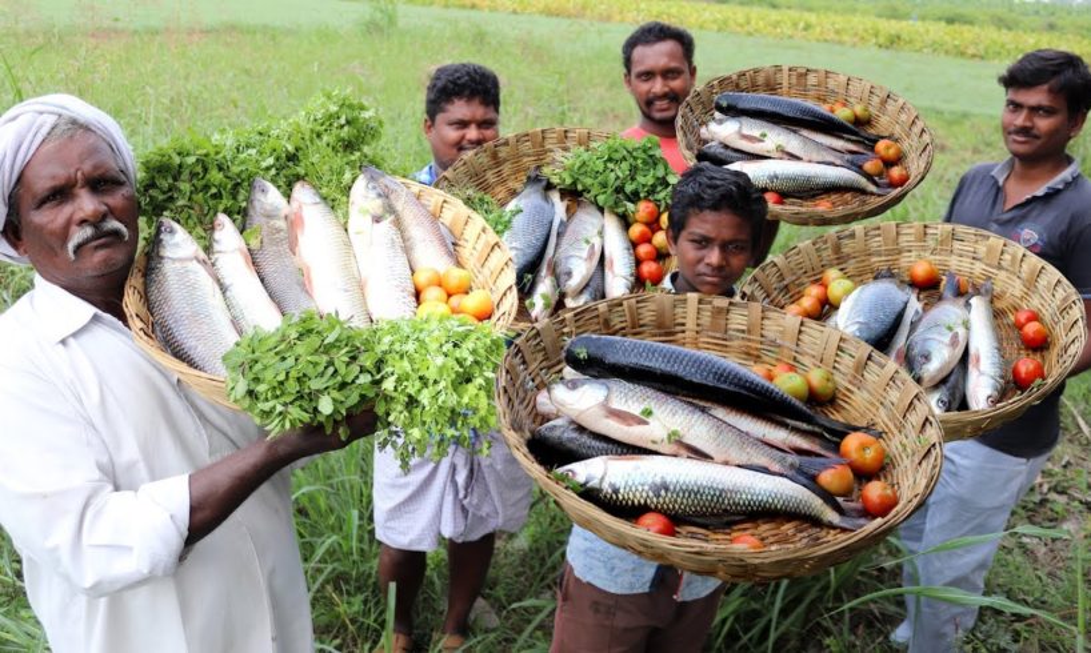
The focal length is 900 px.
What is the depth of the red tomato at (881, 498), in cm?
236.1
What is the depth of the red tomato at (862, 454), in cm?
254.1
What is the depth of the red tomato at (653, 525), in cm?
233.8
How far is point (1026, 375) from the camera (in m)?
2.92
